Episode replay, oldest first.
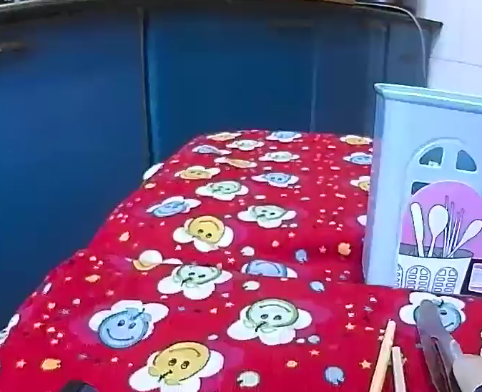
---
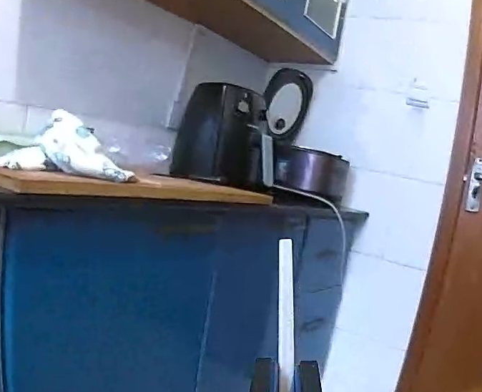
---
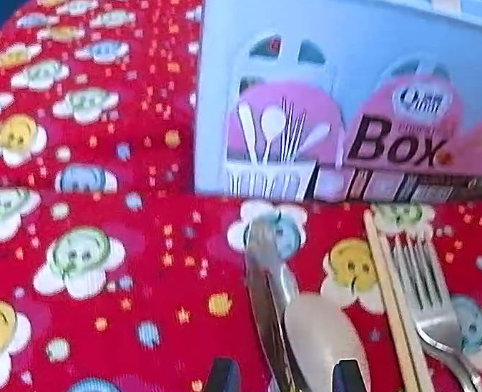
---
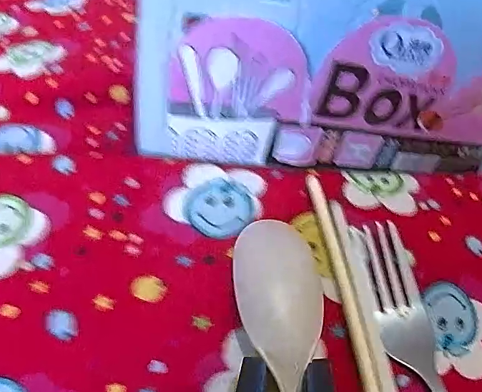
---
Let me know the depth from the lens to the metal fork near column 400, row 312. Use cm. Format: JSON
{"result_cm": 14}
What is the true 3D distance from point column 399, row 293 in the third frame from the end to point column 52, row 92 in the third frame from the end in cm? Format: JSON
{"result_cm": 126}
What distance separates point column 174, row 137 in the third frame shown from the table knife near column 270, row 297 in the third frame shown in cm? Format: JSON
{"result_cm": 13}
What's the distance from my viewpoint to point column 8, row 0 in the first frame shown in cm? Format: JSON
{"result_cm": 87}
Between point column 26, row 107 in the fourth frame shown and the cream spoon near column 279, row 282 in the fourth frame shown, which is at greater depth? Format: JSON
{"result": "point column 26, row 107 in the fourth frame shown"}
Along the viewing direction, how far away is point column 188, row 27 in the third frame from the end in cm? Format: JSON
{"result_cm": 139}
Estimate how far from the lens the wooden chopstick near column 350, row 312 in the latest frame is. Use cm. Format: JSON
{"result_cm": 14}
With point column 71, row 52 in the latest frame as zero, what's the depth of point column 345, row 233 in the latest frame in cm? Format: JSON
{"result_cm": -7}
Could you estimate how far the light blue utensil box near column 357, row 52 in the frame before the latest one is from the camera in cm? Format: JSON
{"result_cm": 17}
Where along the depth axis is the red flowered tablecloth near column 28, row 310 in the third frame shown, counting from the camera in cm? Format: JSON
{"result_cm": 16}
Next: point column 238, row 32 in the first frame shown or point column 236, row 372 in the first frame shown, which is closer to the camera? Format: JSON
{"result": "point column 236, row 372 in the first frame shown"}
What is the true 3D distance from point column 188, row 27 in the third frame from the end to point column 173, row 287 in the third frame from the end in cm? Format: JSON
{"result_cm": 93}
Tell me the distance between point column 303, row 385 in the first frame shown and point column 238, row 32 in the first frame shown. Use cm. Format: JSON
{"result_cm": 77}
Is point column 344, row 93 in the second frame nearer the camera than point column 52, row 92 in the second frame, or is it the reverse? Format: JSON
{"result": "point column 52, row 92 in the second frame"}
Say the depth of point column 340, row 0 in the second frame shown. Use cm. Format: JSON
{"result_cm": 155}
